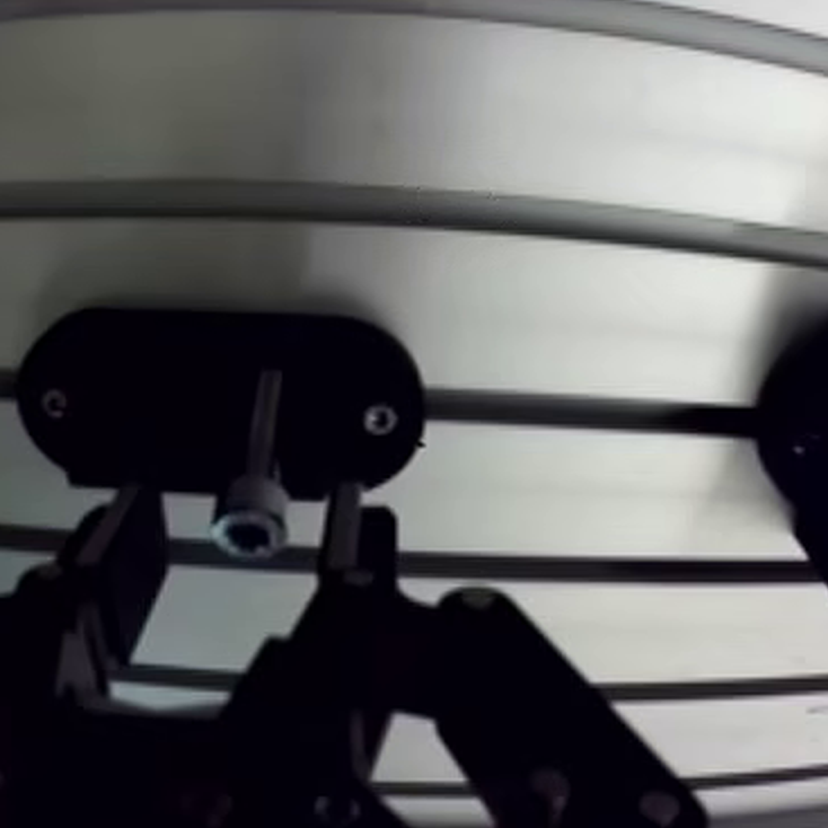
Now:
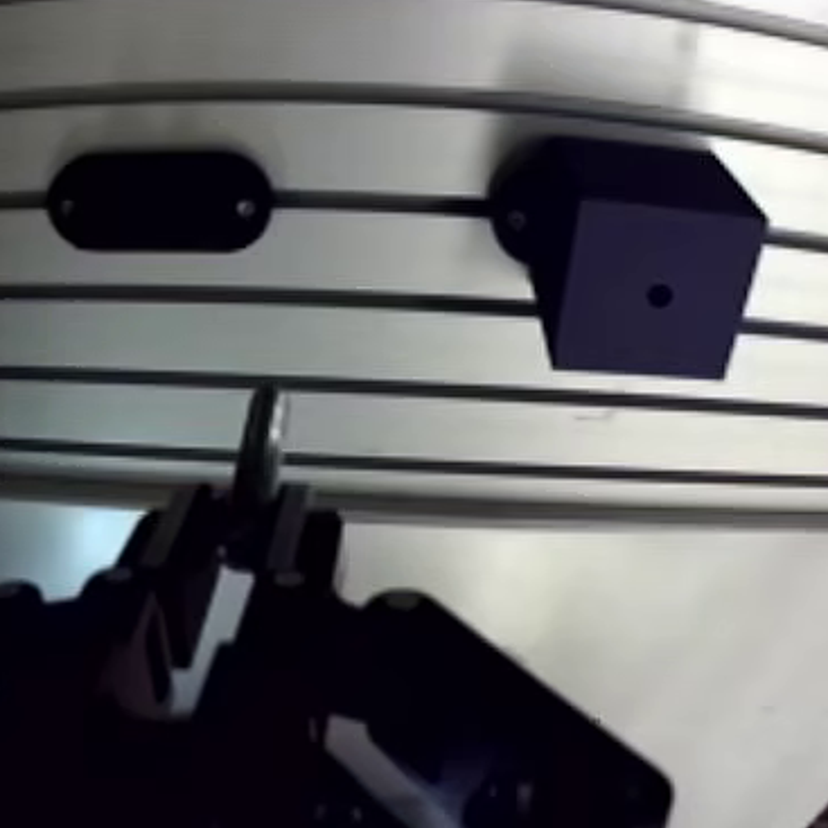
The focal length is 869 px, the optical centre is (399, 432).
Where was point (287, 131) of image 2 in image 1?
[442, 282]
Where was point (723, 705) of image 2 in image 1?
out of view
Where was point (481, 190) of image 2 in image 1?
[748, 394]
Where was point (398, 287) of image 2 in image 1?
[600, 549]
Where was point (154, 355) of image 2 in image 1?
[189, 646]
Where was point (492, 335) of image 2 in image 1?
[722, 612]
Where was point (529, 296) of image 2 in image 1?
[795, 554]
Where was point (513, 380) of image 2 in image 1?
[738, 673]
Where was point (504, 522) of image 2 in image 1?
out of view
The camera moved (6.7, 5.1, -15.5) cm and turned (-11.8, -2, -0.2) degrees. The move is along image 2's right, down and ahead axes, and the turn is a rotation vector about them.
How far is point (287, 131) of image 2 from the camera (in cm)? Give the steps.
Same point in image 1: (442, 282)
Lens distortion: too large to triangulate
Depth by eye ≈ 35.1 cm
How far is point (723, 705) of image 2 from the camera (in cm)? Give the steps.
Same point in image 1: out of view, so can't triangulate
Depth by eye ≈ 59.1 cm
